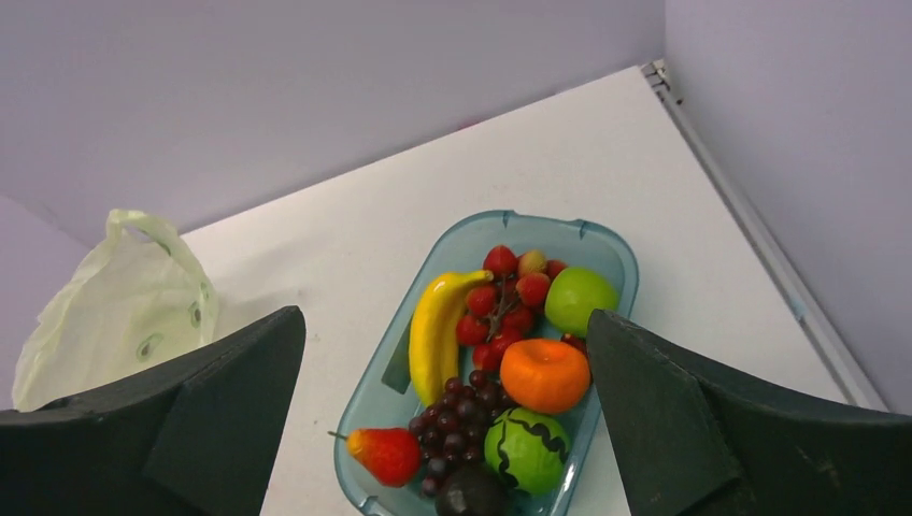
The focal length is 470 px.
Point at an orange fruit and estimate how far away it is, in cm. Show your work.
Location: (542, 366)
Opposite edges: (545, 339), (545, 413)
Size in the image = 413 - 339 = 74 px
True size ≈ 7.3 cm
Depth = focal length · true size / size in the image = 470 · 7.3 / 74 = 46.4 cm
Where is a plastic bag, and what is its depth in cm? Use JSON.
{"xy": [131, 314], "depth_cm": 67.4}
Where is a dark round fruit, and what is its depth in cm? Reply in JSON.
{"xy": [454, 384], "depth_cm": 49.8}
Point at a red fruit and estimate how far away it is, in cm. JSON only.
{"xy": [533, 285], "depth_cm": 52.0}
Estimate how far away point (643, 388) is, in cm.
10.4
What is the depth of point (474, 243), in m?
0.59
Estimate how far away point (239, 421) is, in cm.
10.2
